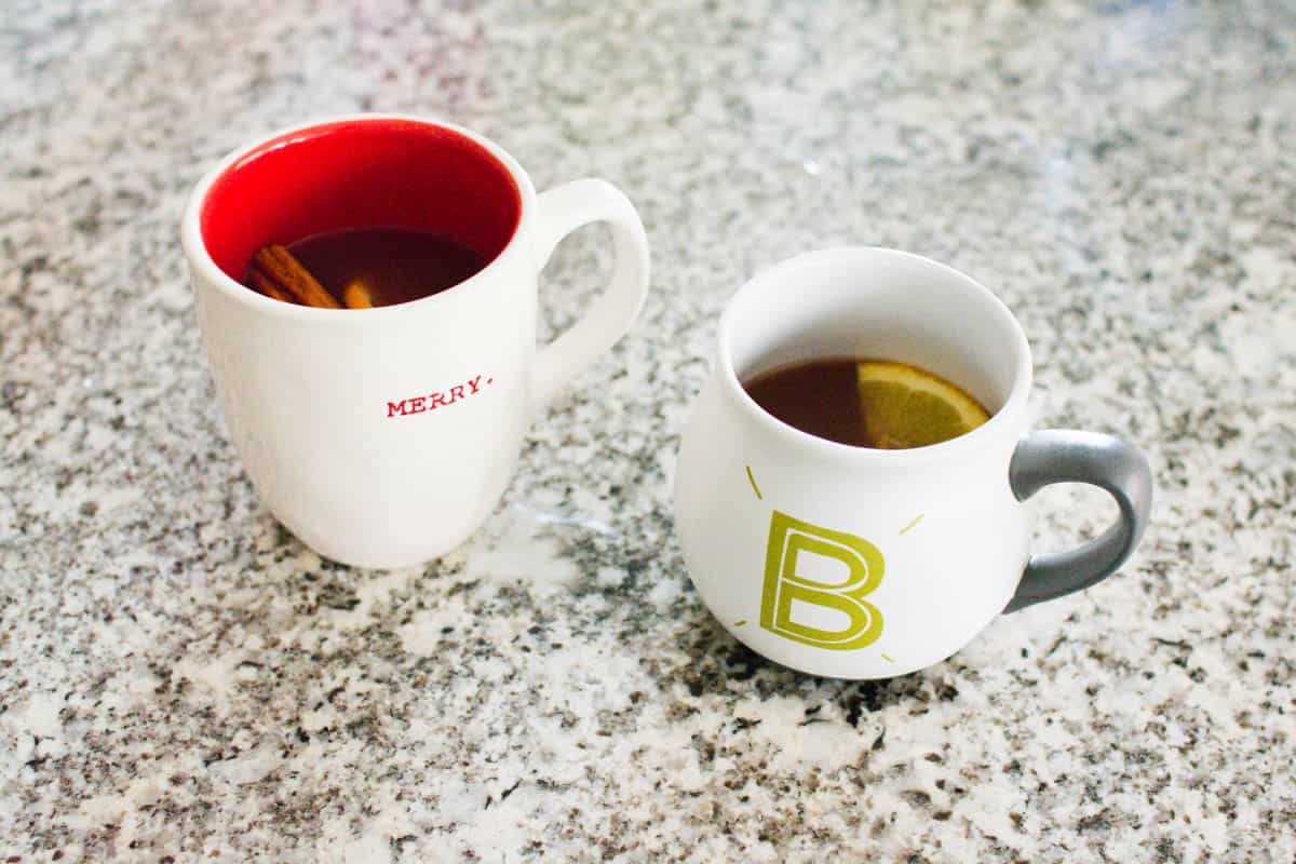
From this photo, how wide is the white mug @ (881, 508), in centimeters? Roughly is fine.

approximately 11 cm

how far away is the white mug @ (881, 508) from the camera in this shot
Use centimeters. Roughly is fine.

approximately 47 cm

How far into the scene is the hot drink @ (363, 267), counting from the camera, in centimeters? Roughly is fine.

approximately 55 cm

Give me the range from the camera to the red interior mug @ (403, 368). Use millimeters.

approximately 486 mm

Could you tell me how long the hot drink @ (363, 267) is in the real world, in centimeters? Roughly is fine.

approximately 7 cm

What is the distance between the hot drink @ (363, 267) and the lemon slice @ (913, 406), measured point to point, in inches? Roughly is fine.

approximately 6 in

